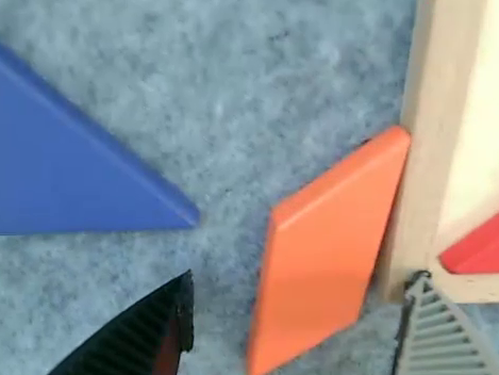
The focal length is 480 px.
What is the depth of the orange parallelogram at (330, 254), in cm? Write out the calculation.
True span ≈ 2.6 cm
Opposite edges: (268, 235), (373, 267)
Span in pixels = √((373 − 268)² + (267 − 235)²) = 110 px
Distance from the camera = focal length × true span / span in pixels = 480 × 2.6 / 110 = 11.3 cm
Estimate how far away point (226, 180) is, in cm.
11.2
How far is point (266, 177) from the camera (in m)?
0.112
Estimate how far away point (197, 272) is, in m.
0.124
